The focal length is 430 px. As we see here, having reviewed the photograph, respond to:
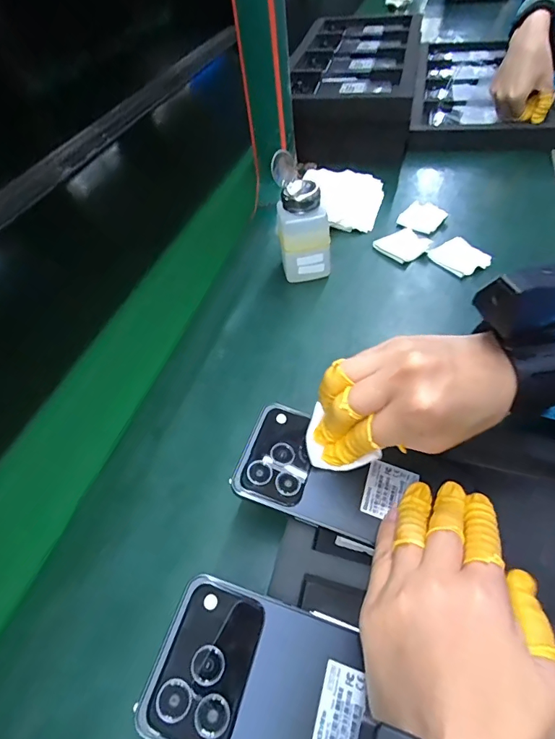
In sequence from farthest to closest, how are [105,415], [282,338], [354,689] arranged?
1. [282,338]
2. [105,415]
3. [354,689]

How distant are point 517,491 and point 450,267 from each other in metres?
0.27

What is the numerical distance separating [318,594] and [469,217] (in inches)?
19.10

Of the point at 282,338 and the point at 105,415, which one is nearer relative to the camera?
the point at 105,415

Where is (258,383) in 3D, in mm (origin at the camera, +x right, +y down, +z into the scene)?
(-19, 14, 411)

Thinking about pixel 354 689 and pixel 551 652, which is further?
pixel 354 689

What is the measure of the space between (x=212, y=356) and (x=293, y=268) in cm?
13.9

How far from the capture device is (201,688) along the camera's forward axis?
0.22 meters

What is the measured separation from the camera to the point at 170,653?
0.23 m

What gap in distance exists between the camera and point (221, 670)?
225mm

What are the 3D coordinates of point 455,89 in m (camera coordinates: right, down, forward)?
(0.319, -0.501, 0.755)

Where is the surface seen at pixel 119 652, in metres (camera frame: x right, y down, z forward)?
(-0.097, 0.175, 0.266)

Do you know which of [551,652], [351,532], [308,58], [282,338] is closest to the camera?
[551,652]

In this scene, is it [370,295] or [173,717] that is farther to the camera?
[370,295]

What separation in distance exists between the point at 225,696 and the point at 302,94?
0.69 m

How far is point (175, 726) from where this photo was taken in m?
0.21

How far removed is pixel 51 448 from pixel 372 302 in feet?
1.14

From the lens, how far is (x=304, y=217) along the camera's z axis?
0.44m

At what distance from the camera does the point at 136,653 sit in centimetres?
26.4

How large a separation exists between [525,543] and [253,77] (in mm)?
518

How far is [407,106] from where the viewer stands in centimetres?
58.3

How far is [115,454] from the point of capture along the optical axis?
1.231 ft

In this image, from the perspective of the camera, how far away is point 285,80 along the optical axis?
48.6cm
